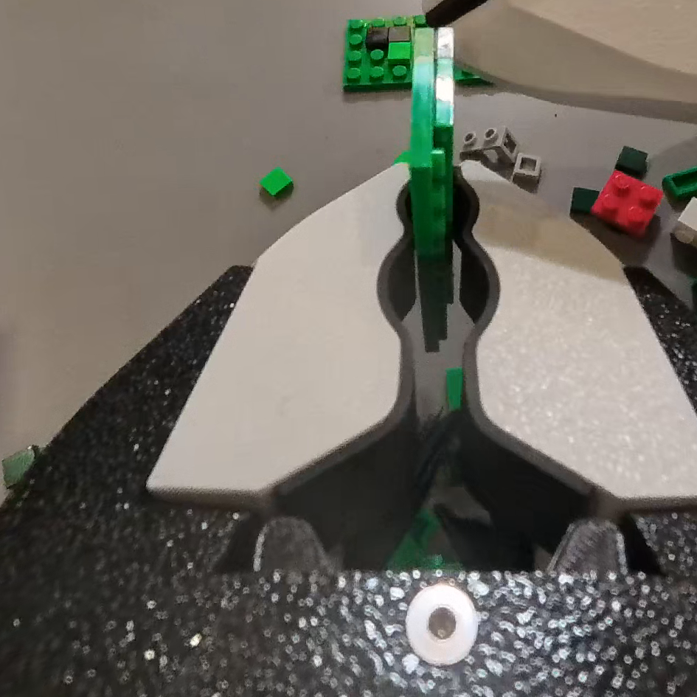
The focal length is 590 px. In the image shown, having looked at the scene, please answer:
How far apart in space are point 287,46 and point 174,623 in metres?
0.201

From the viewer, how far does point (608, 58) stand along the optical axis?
79mm

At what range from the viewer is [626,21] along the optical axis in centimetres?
7.6

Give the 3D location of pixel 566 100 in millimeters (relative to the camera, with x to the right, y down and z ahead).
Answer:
(38, -42, 90)

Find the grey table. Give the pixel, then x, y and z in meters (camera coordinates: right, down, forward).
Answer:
(72, 2), at (-0.110, -0.142, 0.233)

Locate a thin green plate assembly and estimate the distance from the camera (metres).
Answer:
(431, 133), 0.082 metres

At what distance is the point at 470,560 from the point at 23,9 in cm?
26.0

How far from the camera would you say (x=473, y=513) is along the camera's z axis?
15.4 centimetres

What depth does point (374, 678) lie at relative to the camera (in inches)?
2.12

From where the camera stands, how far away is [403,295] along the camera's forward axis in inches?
4.13

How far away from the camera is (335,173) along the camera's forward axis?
18.8 cm

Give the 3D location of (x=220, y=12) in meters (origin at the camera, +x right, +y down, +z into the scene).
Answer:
(-0.050, -0.132, 0.218)

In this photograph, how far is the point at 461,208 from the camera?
114 millimetres

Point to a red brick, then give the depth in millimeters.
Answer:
[628,198], 159 millimeters

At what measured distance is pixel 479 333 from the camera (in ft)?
0.272
